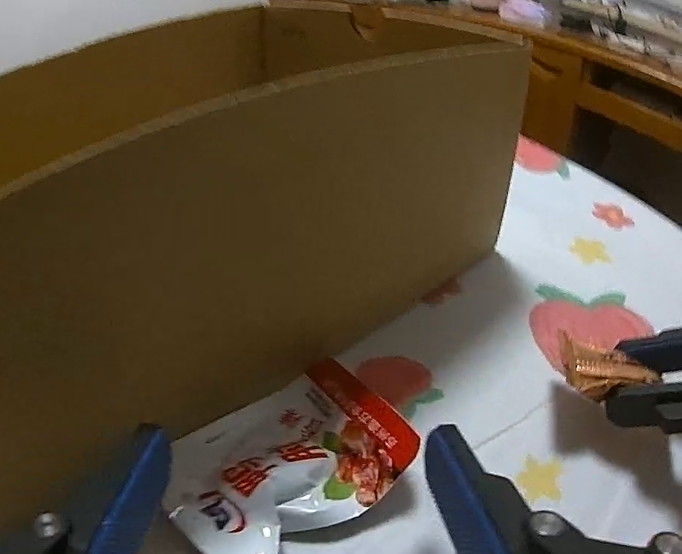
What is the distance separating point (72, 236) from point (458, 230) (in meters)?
0.172

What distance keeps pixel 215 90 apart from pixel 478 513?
0.339 metres

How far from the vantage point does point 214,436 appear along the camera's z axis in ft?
0.525

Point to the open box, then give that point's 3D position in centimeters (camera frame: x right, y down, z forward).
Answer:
(172, 236), at (-4.2, -1.1, 11.0)

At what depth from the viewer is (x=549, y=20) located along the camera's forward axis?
1.217m

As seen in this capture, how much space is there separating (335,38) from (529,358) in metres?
0.226

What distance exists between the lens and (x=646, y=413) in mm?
138

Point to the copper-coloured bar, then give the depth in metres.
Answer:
(587, 369), 0.155 metres

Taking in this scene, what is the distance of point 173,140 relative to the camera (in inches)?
3.78

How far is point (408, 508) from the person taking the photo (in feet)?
0.479

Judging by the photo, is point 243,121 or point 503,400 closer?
point 243,121

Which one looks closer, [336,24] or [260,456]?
[260,456]

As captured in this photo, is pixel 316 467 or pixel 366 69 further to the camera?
pixel 316 467

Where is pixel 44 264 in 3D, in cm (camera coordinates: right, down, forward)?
(-6.7, -0.4, 8.8)

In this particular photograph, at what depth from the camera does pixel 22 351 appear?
9.4cm

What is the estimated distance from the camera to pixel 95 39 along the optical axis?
1.539 meters

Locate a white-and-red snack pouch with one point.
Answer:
(306,475)

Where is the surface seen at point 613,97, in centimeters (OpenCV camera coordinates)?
(75.7, -50.5, 102.6)

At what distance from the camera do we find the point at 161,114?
1.015 feet

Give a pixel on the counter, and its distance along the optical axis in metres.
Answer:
(566, 265), 0.253 metres

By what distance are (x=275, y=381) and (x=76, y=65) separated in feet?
0.820
